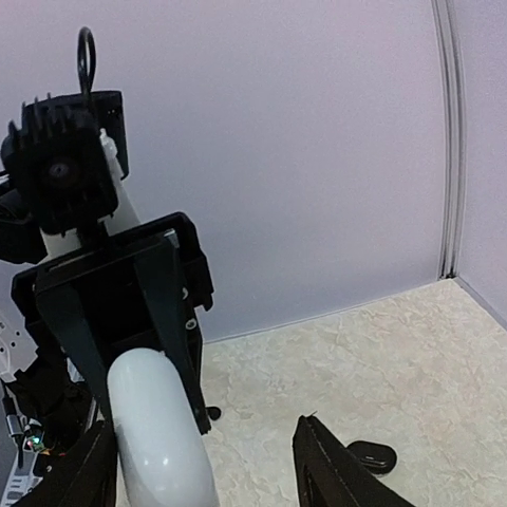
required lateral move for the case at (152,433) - left
